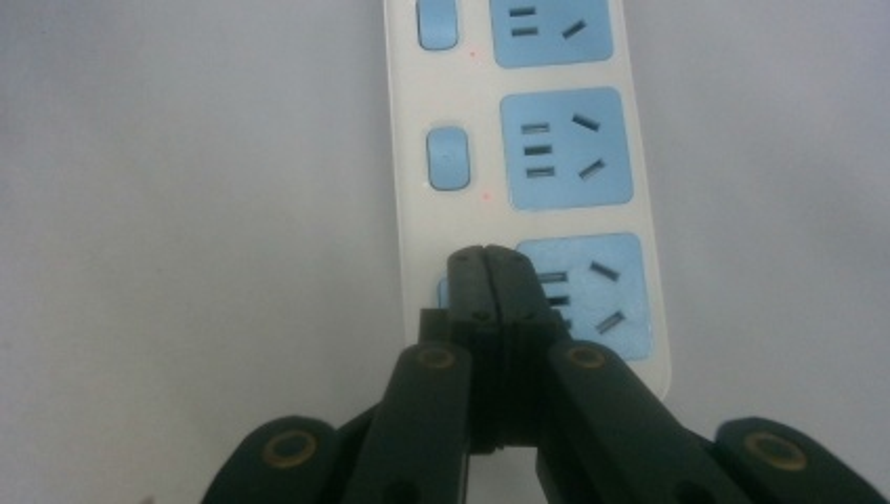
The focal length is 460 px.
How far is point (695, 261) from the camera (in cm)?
15.3
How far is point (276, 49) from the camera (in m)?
0.166
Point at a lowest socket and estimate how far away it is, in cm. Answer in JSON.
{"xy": [603, 292], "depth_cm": 12.4}
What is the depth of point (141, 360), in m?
0.153
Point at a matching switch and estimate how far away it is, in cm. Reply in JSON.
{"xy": [448, 158], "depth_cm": 13.1}
